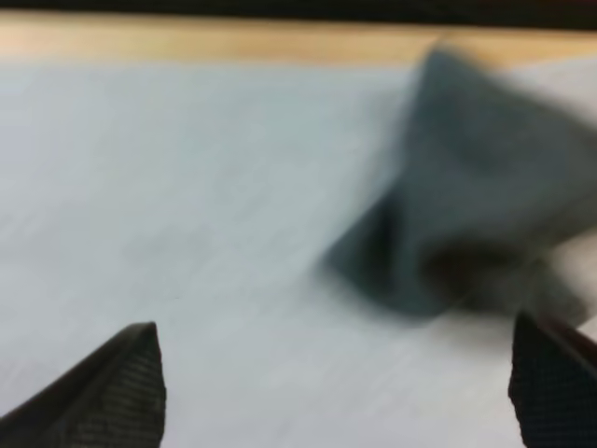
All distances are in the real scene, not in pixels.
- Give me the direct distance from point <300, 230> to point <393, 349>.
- ~10.2 centimeters
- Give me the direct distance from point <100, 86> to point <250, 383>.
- ~26.1 centimeters
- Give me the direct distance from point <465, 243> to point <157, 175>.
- ~22.8 centimeters
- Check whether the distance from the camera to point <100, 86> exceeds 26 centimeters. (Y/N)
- Y
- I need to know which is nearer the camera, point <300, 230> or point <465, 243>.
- point <465, 243>
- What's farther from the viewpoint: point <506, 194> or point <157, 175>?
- point <157, 175>
